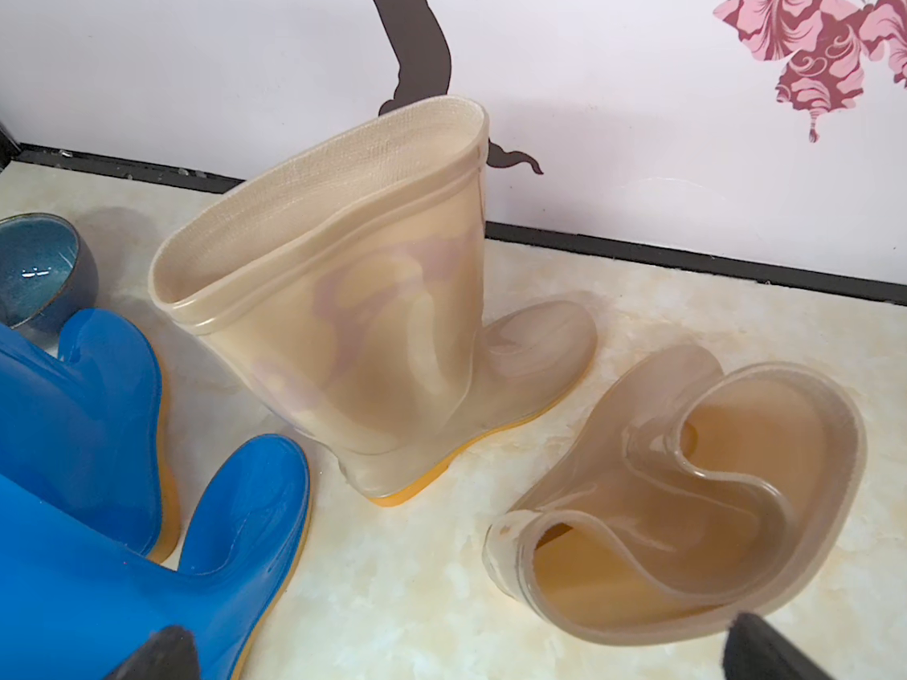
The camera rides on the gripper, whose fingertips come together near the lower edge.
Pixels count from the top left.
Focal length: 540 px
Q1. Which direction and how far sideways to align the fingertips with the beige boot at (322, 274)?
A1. Left: 2.5 inches.

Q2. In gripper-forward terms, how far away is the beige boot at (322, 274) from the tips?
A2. 6.6 inches.

